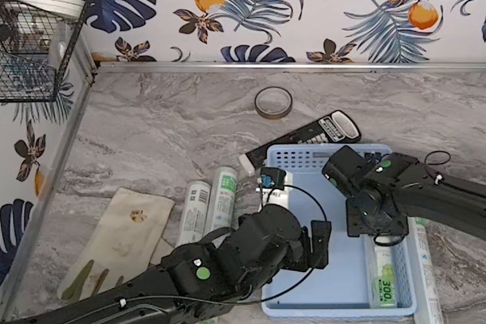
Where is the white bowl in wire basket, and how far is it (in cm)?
(22, 7), 79.4 cm
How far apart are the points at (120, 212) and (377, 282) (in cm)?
52.2
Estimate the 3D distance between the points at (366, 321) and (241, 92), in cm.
60.0
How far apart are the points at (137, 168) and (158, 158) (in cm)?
4.8
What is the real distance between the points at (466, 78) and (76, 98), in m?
0.99
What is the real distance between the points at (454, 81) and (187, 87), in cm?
66.9
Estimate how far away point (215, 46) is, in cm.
125.0
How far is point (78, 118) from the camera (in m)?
1.18
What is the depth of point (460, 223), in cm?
57.8
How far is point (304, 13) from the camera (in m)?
1.17
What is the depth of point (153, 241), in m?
0.93
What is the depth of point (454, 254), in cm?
92.9
